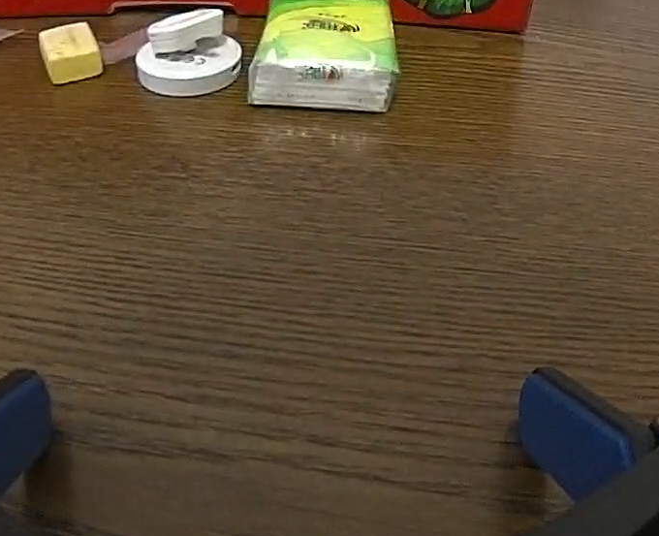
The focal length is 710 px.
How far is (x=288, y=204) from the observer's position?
20.8cm

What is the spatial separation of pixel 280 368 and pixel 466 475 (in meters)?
0.049

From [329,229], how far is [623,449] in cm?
12.0

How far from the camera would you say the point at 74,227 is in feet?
0.647

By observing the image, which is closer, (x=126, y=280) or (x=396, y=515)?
(x=396, y=515)

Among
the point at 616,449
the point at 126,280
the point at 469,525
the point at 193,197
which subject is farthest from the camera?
the point at 193,197

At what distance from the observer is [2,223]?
0.197 metres

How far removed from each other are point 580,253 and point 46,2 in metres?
0.254

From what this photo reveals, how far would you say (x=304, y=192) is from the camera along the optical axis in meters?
0.212

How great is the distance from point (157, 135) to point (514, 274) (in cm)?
12.4

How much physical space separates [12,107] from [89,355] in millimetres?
129

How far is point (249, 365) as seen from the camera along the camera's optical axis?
165 millimetres

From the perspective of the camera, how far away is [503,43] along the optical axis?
294mm

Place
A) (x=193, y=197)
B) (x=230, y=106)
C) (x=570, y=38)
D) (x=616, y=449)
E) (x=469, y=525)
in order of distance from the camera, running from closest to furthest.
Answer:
(x=616, y=449)
(x=469, y=525)
(x=193, y=197)
(x=230, y=106)
(x=570, y=38)

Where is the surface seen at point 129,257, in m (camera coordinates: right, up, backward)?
(-0.054, 0.002, -0.189)

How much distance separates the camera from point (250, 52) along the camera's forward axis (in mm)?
275

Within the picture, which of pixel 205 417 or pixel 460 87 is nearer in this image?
pixel 205 417

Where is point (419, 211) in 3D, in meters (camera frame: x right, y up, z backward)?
(0.026, 0.016, -0.208)

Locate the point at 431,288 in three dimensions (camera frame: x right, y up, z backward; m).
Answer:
(0.026, -0.005, -0.185)

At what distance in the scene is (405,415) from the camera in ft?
0.513

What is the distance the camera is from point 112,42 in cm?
28.0

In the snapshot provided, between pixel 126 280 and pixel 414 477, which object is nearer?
pixel 414 477

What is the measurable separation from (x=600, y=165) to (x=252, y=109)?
0.398 ft
